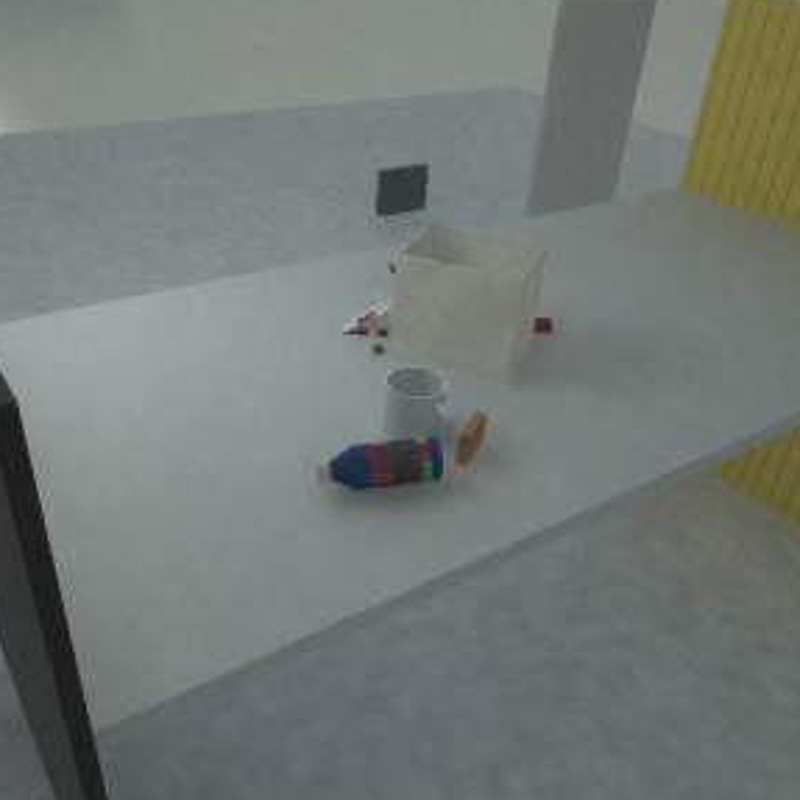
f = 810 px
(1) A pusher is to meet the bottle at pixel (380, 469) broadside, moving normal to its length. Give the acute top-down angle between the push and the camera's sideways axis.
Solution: 71°
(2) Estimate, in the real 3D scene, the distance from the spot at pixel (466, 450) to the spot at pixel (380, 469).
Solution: 140mm
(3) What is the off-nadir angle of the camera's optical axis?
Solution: 58°
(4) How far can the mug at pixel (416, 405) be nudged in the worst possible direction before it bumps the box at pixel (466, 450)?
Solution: 18mm
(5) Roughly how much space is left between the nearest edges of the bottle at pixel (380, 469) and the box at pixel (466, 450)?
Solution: 39mm
